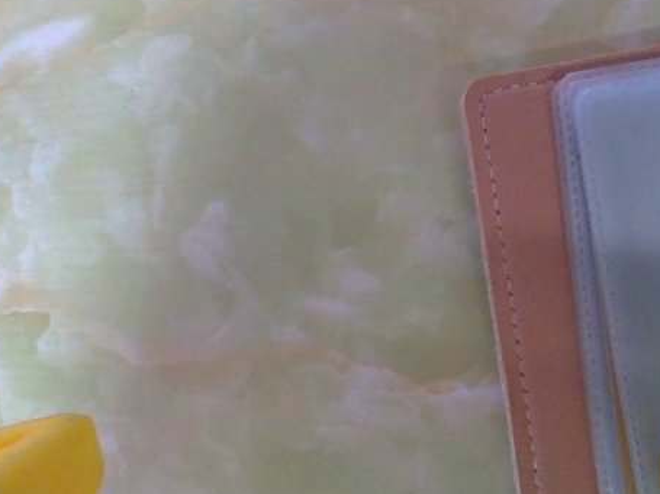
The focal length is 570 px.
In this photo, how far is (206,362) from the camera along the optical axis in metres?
0.121

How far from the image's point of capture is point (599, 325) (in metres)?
0.093

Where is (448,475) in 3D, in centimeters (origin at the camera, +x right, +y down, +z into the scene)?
(2.3, 4.4, 10.8)

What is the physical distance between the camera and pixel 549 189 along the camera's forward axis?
0.095 meters

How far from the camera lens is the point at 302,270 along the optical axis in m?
0.117

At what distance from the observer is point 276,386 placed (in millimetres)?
117

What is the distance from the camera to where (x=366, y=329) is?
0.113 meters

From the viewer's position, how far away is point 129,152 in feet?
0.417

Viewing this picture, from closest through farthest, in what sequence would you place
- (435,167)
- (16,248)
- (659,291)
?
1. (659,291)
2. (435,167)
3. (16,248)

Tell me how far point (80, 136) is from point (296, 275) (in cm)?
5.9

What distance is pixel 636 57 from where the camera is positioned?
99 millimetres

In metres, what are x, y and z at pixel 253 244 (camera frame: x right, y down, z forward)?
(-0.016, -0.001, 0.119)

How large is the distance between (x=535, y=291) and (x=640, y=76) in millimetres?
39

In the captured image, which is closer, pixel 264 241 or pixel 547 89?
pixel 547 89

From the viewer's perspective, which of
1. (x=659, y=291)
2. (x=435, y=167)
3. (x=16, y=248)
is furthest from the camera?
(x=16, y=248)

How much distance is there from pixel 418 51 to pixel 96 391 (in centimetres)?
9.9

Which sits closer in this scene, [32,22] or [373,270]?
[373,270]

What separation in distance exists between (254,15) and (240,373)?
0.075m

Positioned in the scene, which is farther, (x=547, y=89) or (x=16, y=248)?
(x=16, y=248)

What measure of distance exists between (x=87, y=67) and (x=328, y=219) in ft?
0.216

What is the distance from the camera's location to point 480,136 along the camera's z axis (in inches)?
4.10

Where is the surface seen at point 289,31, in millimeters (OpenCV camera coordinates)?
(-8, -45, 118)

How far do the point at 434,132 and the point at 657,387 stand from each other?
6.0 centimetres
